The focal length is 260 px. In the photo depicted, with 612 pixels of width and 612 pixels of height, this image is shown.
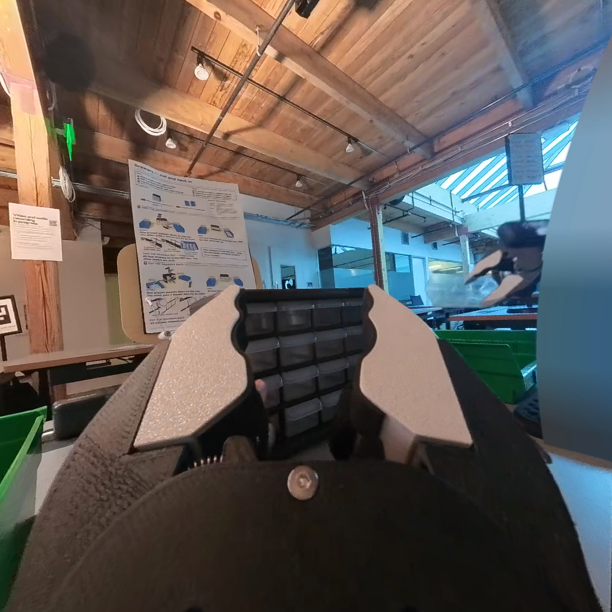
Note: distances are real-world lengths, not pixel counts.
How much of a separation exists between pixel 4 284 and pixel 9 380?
5.061 metres

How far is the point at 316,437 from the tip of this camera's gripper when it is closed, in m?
0.278

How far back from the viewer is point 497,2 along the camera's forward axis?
225.1 centimetres

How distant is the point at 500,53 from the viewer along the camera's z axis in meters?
2.468

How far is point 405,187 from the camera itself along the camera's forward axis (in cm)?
465.6

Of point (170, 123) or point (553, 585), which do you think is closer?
point (553, 585)

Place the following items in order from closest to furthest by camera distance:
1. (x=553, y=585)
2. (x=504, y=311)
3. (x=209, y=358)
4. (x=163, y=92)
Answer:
1. (x=553, y=585)
2. (x=209, y=358)
3. (x=504, y=311)
4. (x=163, y=92)

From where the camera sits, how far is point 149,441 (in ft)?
0.197

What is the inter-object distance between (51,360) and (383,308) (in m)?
1.836

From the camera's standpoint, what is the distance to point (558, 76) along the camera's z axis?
3.046 meters

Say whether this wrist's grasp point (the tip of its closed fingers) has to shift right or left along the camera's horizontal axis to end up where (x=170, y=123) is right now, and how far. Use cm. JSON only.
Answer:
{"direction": "left", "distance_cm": 175.8}

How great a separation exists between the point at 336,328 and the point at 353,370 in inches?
3.01

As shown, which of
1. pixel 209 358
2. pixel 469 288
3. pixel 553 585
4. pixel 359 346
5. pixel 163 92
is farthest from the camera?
pixel 163 92

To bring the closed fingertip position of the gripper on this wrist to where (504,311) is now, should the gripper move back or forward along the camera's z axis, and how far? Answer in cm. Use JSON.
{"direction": "forward", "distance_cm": 167.0}

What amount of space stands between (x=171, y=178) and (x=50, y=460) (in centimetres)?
65.5

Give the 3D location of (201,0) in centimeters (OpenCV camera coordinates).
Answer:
(-75.6, -220.9, 185.4)

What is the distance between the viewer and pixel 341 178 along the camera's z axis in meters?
4.576

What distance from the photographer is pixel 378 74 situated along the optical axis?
289.2 centimetres

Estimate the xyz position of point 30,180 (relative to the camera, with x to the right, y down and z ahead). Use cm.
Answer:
(-221.6, -101.0, 206.8)

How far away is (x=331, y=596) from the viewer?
1.46 inches

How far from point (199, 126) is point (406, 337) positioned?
151.56 inches

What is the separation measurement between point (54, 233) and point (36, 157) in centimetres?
63.1

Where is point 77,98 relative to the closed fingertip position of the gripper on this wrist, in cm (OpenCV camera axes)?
(-255.8, -231.0, 272.9)

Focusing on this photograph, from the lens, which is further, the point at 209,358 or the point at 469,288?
the point at 469,288

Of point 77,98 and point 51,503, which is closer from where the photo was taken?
point 51,503

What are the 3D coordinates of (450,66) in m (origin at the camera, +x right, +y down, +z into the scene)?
(1.600, -2.661, 2.848)

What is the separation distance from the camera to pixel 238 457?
2.22 inches
